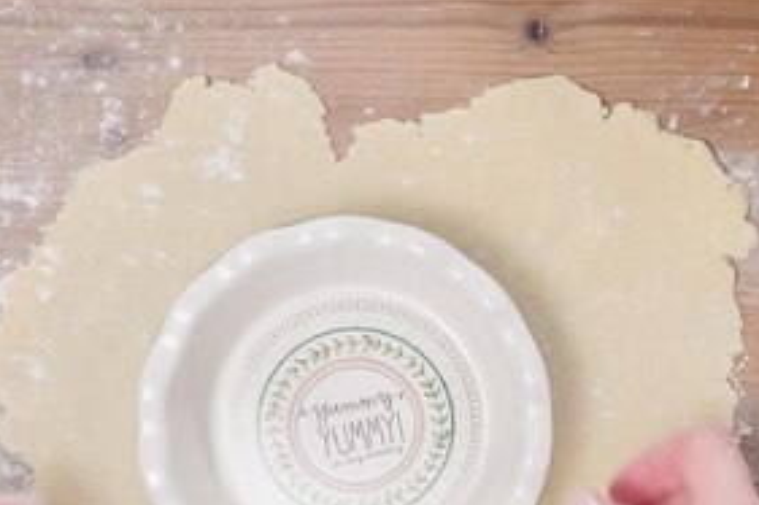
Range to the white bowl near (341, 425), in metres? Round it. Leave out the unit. 0.97
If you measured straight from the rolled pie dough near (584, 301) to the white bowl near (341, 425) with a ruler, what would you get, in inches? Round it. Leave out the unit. 4
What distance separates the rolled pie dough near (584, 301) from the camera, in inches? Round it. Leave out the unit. 38
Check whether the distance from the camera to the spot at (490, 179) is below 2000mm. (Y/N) Y
